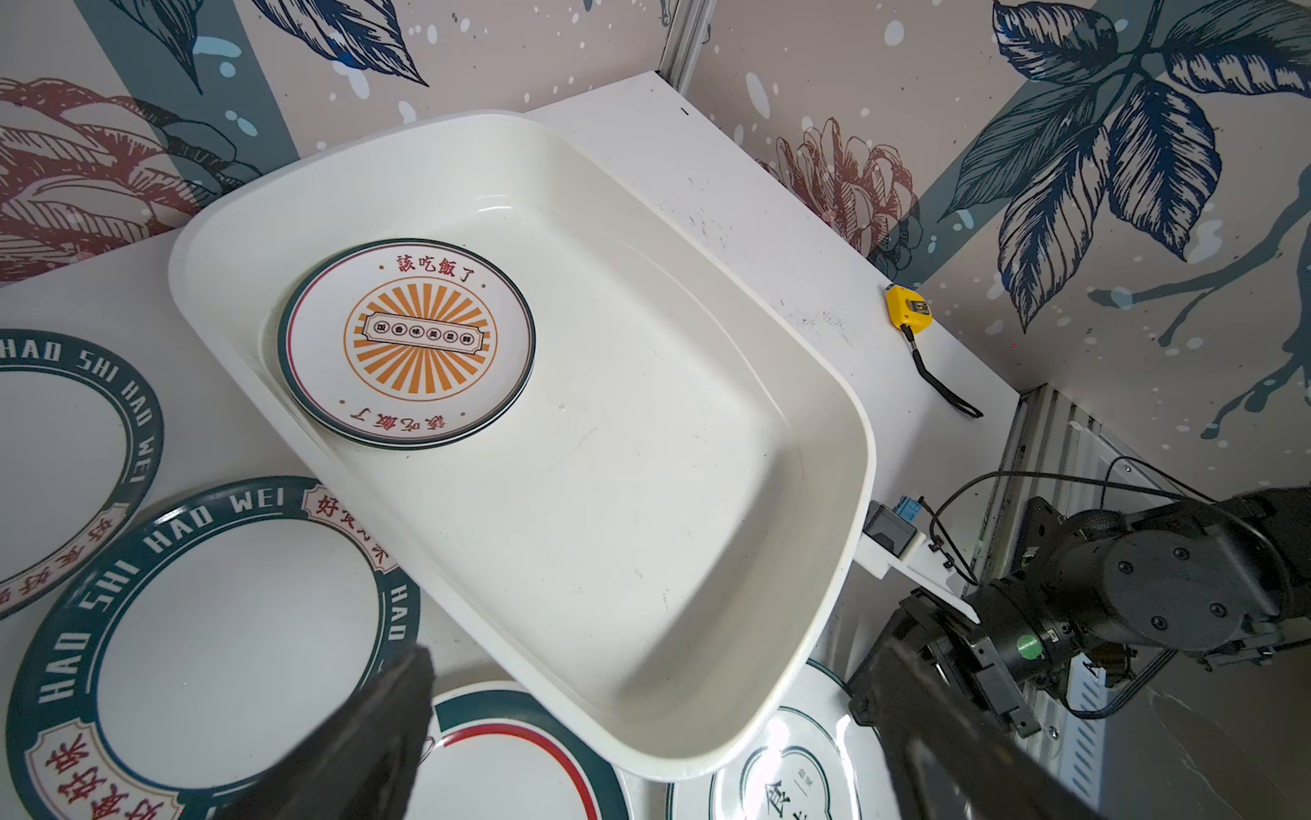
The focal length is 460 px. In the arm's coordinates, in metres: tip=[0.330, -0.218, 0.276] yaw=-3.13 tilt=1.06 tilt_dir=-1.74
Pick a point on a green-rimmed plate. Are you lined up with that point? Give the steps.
Green-rimmed plate: at (507, 767)
Going straight down, the gripper lands at: (553, 692)
Gap right in the picture: about -0.013 m
Gap up in the picture: about -0.034 m
Picture right, in the arm's axes = (cos(yaw), sin(yaw)) = (cos(-3.13), sin(-3.13)) = (-1.000, -0.012)
Picture up, in the arm's axes = (-sin(yaw), cos(yaw)) = (0.012, -1.000)
Move = gap right * picture right + gap up * picture up = -0.013 * (-1.000, -0.012) + (-0.034) * (0.012, -1.000) = (0.013, 0.034) m
New position = tip + move = (0.330, -0.218) + (0.013, 0.034) = (0.343, -0.184) m
Length of the move = sqrt(0.013^2 + 0.034^2) = 0.036 m
Lined up (within 0.02 m)? 0.036 >= 0.02, so no
